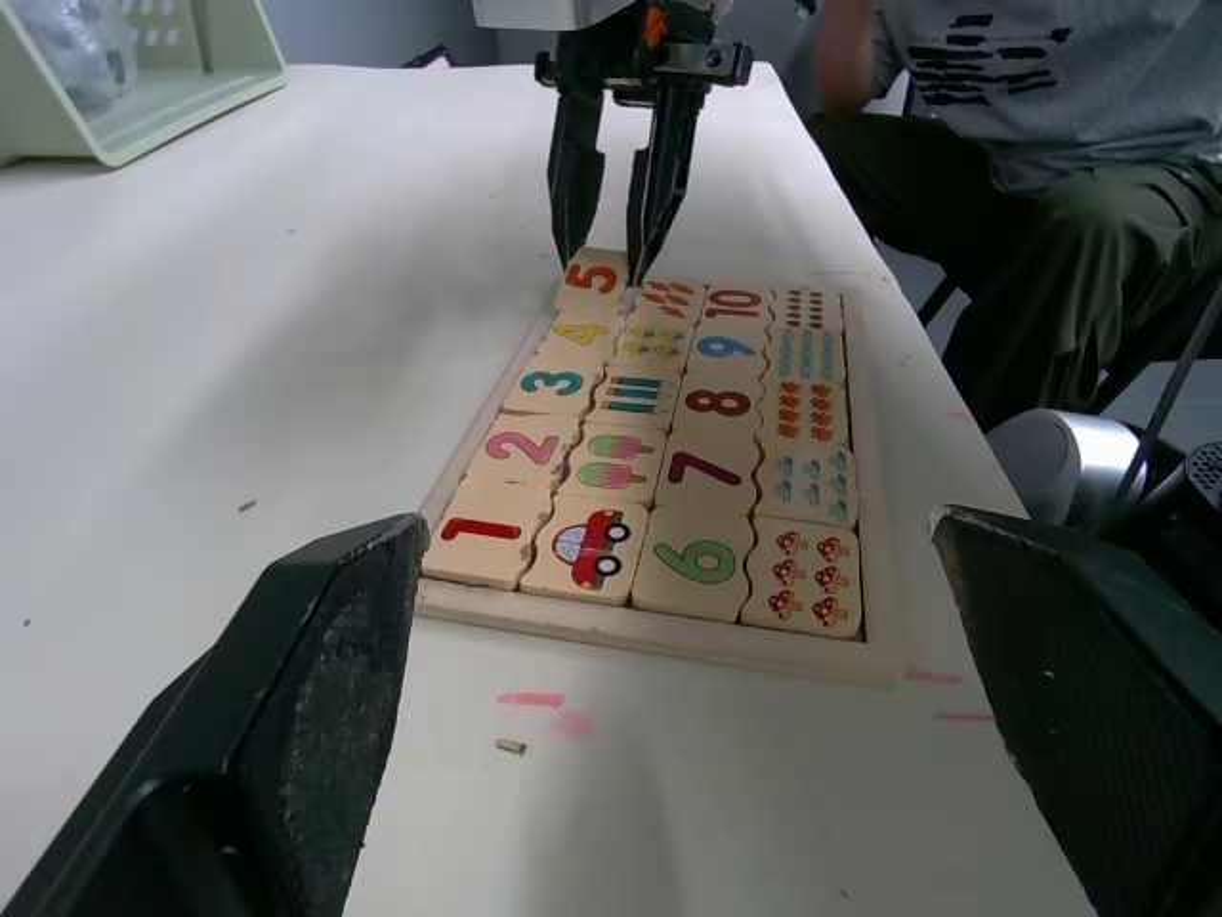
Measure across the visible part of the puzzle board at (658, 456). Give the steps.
Actual span ≈ 12.9 cm
Endpoints: (471, 428), (883, 490)
Span in the image = √((883 − 471)² + (490 − 428)²) = 417 px
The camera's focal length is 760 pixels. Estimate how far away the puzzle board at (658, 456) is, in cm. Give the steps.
Depth = focal length × actual span / span in the image = 760 × 12.9 / 417 = 23.5 cm
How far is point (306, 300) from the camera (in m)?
0.328
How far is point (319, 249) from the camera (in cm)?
37.4
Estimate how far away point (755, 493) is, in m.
0.215
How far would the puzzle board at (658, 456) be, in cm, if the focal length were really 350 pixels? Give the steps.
Depth = focal length × actual span / span in the image = 350 × 12.9 / 417 = 10.8 cm
